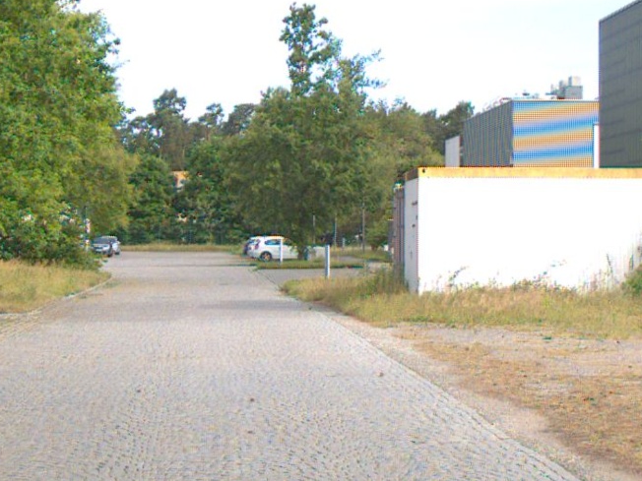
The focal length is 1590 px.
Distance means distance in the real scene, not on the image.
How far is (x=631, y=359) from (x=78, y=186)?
39738 millimetres

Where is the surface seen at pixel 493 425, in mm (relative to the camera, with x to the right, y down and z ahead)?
(1408, 1446, 13137)

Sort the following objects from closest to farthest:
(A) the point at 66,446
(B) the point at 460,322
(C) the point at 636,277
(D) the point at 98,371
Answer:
1. (A) the point at 66,446
2. (D) the point at 98,371
3. (B) the point at 460,322
4. (C) the point at 636,277

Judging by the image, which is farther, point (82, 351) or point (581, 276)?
point (581, 276)

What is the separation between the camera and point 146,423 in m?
13.0

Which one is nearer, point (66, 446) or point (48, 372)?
point (66, 446)

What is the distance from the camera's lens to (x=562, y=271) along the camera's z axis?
3264 cm

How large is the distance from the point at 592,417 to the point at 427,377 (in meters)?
3.75

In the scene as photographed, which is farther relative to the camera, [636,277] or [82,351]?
[636,277]

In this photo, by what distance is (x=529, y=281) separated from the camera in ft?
106

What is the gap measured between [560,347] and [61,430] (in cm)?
1043

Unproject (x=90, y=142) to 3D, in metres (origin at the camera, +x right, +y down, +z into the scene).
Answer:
(-7.58, -3.09, 51.92)

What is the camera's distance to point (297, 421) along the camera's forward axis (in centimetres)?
1326

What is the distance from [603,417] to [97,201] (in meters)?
48.2

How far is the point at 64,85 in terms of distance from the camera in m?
32.4

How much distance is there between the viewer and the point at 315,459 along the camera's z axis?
10807mm

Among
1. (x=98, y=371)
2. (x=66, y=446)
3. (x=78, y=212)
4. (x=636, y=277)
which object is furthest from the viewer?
(x=78, y=212)

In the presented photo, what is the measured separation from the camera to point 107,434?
40.4 feet

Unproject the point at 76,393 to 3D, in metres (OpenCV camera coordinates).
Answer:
(-2.42, 1.44, 15.63)

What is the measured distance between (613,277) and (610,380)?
623 inches

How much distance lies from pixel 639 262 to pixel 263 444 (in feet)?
72.4

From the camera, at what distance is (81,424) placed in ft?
42.6

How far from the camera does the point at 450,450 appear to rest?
453 inches
